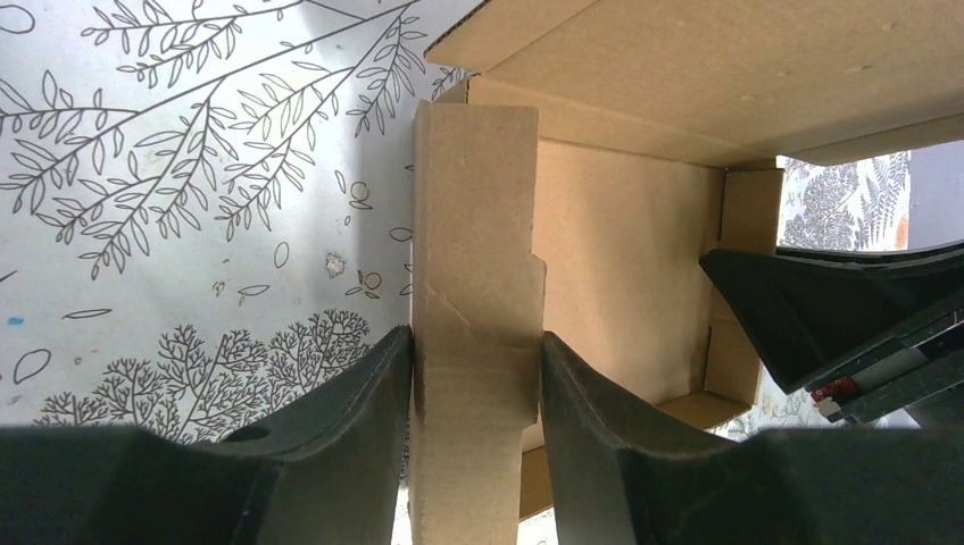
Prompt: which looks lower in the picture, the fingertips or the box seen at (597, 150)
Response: The fingertips.

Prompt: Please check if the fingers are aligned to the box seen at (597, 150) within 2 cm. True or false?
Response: False.

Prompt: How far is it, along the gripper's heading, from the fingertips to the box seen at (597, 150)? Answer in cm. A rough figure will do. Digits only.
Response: 9

